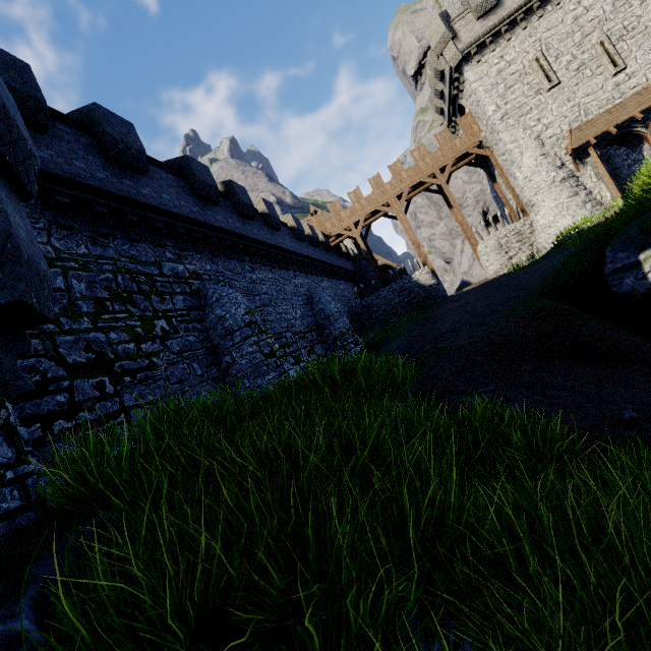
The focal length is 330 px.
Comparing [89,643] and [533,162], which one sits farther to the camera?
[533,162]

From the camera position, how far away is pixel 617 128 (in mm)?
19703

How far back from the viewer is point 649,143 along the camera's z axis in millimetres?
19734

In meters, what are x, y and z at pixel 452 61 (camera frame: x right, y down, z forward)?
(8.75, -18.23, 22.48)

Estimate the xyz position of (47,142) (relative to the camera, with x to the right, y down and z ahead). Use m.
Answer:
(-7.20, -4.73, 8.43)

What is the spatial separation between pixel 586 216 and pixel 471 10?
15564 mm

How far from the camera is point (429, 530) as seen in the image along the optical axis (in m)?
2.39

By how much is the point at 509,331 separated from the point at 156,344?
10826 millimetres

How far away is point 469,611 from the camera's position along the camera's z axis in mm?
1988

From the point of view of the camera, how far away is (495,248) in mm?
24641

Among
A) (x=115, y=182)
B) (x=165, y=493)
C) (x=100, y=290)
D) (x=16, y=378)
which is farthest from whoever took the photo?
(x=115, y=182)

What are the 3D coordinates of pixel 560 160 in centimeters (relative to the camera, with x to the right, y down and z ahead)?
(1509, -1059, 2086)

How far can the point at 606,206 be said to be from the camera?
2025 cm

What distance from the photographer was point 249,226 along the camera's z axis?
1716cm

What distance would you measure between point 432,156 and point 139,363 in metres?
26.8

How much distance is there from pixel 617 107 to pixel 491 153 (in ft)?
23.7

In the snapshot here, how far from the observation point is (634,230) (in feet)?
32.4

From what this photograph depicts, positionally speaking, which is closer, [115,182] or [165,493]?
[165,493]

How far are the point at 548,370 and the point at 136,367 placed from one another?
10434 millimetres

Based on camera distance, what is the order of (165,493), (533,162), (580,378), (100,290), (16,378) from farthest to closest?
1. (533,162)
2. (100,290)
3. (580,378)
4. (16,378)
5. (165,493)

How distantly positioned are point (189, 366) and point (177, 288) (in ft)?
9.38

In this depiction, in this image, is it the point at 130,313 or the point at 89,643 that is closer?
the point at 89,643

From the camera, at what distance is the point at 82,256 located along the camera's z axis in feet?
27.5
